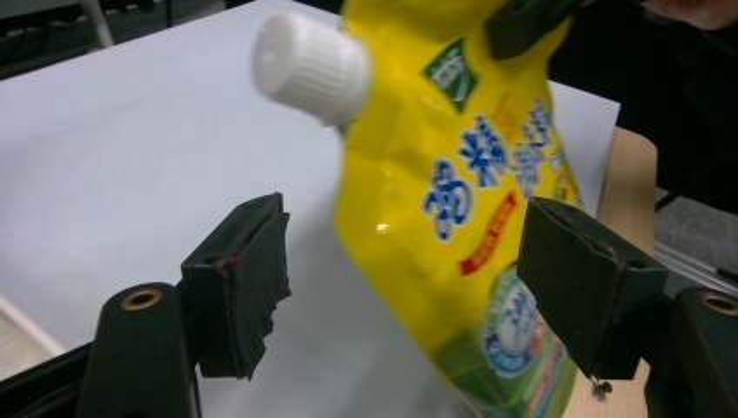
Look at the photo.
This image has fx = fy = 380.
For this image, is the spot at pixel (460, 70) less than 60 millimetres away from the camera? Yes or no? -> no
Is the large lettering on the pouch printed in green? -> No, the large lettering on the pouch is blue with a white outline.
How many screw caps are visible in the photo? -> There is one screw cap visible.
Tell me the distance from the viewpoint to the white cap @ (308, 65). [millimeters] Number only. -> 95
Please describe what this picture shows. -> The picture shows a yellow pouch with a white cap and printed characters, held above a white surface, with the dark jaws of a gripper in the foreground.
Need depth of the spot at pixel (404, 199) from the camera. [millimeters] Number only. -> 110
